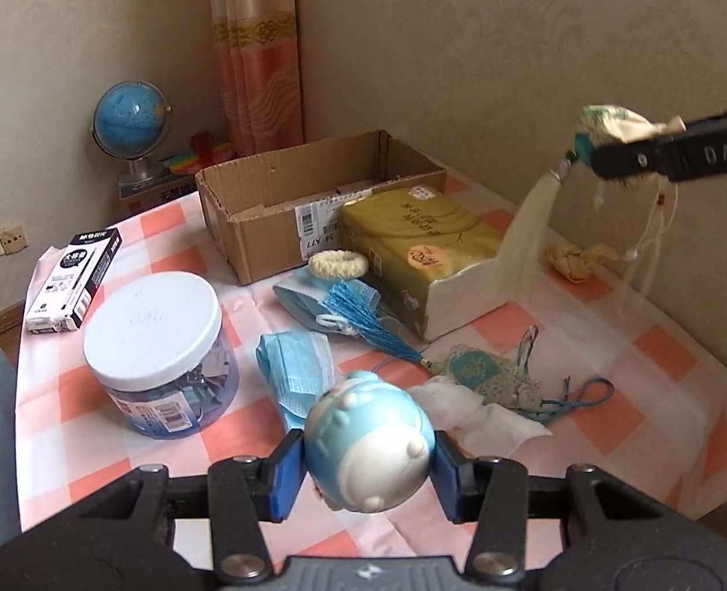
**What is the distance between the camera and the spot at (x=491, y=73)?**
~457mm

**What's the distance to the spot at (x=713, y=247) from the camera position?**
~290mm

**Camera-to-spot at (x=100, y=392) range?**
~288mm

